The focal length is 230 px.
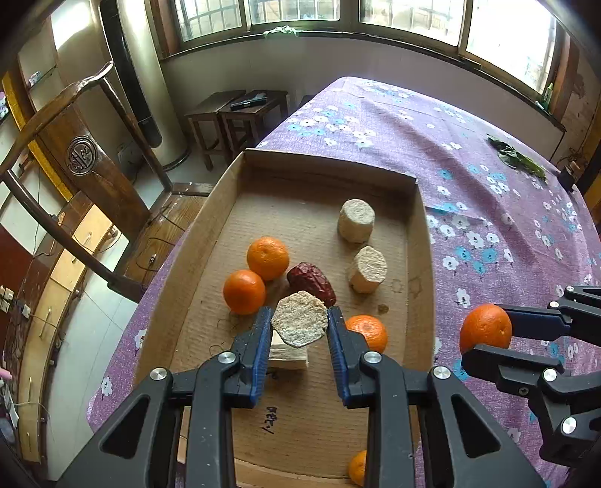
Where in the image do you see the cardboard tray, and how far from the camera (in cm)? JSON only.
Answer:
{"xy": [210, 233], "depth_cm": 21.3}

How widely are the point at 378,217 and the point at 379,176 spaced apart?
0.154 ft

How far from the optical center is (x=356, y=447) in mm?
129

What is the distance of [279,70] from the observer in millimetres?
1087

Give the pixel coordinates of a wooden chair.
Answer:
(75, 149)

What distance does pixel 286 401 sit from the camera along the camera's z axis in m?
0.150

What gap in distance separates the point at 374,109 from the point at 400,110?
0.238 feet

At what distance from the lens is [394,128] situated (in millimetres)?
352

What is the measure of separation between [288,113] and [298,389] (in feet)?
5.093

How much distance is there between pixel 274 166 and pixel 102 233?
1.552 m

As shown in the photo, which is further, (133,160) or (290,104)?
(133,160)

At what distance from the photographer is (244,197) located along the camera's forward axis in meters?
0.253

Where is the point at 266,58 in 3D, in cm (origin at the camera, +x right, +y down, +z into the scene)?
(-20.9, -119.3, 103.1)

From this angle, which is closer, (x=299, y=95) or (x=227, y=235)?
(x=227, y=235)

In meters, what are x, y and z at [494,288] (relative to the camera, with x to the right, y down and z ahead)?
(0.220, 0.040, 0.191)

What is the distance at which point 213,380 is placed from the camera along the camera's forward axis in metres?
0.065

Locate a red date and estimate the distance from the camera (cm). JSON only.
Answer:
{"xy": [311, 283], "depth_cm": 17.4}

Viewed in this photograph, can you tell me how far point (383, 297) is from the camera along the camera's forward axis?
0.644 ft

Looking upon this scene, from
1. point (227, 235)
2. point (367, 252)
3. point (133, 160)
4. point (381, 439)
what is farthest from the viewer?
point (133, 160)

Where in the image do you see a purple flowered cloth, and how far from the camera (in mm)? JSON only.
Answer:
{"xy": [488, 210], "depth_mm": 246}

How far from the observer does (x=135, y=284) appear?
506mm
